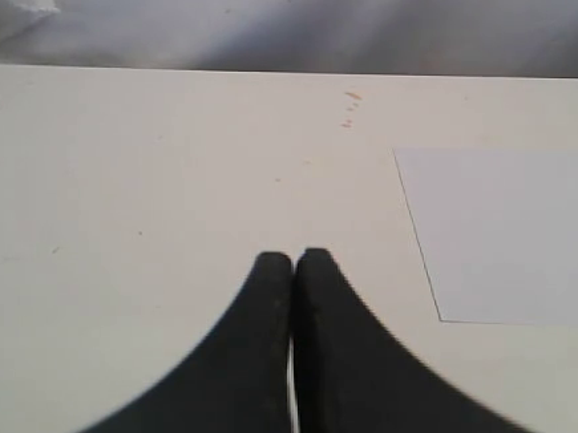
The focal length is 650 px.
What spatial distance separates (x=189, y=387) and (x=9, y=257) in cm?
39.2

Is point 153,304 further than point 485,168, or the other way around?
point 485,168

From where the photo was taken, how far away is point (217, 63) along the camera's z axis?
0.804 meters

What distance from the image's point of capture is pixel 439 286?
0.416m

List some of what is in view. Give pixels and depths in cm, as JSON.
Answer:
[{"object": "paper", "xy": [558, 238], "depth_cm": 45.8}]

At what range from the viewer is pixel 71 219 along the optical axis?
0.464m

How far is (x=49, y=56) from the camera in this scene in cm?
78.8

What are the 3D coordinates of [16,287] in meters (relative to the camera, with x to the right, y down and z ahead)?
(-0.167, 0.043, 0.410)

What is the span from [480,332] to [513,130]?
259mm

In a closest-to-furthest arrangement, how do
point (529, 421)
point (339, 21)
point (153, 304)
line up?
point (529, 421) → point (153, 304) → point (339, 21)

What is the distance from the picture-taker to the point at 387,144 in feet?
1.830

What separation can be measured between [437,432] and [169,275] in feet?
1.192

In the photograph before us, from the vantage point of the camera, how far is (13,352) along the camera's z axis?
1.212 feet

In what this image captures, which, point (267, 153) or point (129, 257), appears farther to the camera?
point (267, 153)

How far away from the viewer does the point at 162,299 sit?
0.403m

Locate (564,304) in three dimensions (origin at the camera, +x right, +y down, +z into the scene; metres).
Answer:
(0.166, 0.052, 0.405)

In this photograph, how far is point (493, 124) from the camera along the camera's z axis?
59.1cm

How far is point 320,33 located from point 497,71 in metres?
0.239
